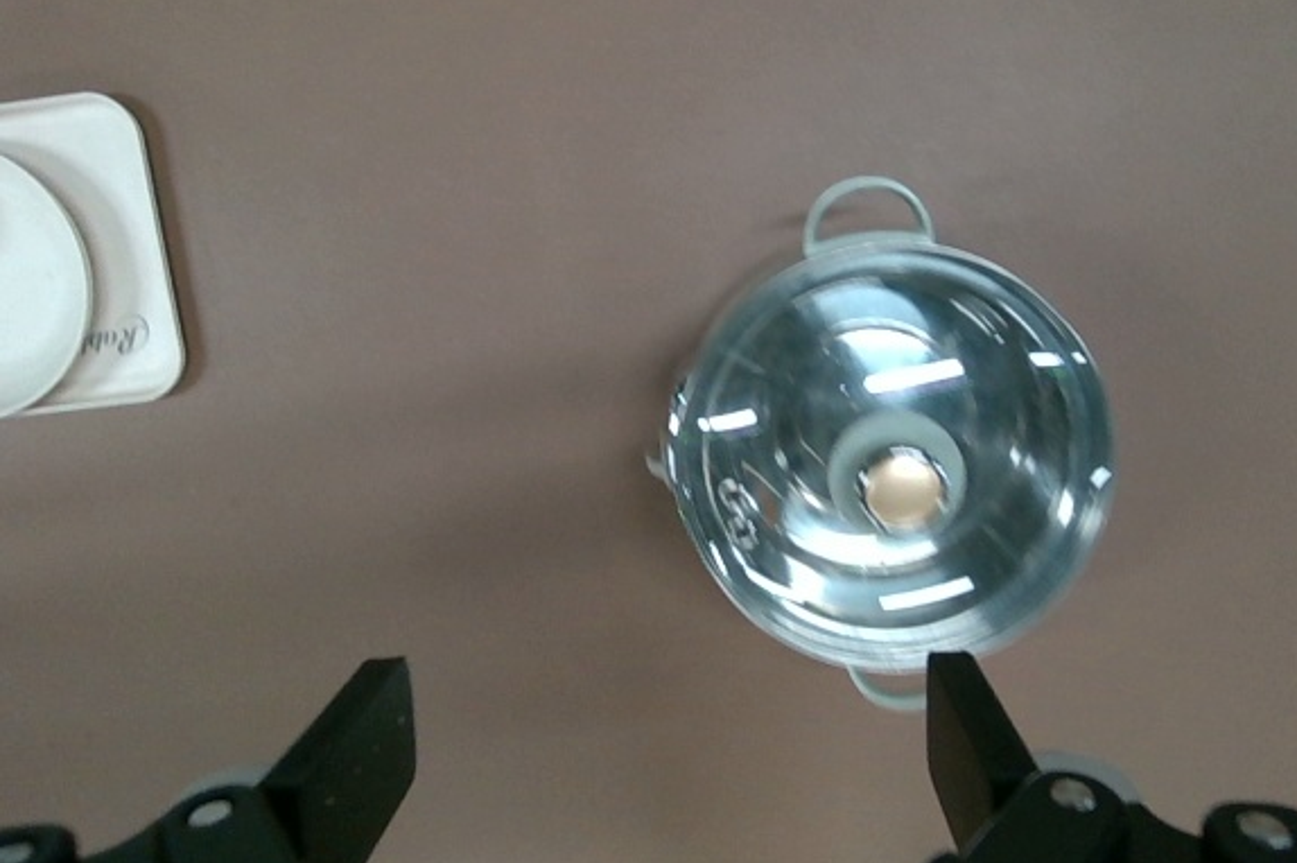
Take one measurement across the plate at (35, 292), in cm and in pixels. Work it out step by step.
Real size ≈ 15.0 cm
Edge pixels: (46, 188), (46, 394)
Size in pixels = 394 - 188 = 206 px
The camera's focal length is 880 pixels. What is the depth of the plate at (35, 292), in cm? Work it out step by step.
Depth = focal length * real size / size in pixels = 880 * 15.0 / 206 = 64.1 cm
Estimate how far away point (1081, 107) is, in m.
0.57
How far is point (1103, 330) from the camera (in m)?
0.59
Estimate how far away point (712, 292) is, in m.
0.61
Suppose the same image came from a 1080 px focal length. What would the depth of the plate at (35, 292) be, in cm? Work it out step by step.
Depth = focal length * real size / size in pixels = 1080 * 15.0 / 206 = 78.6 cm
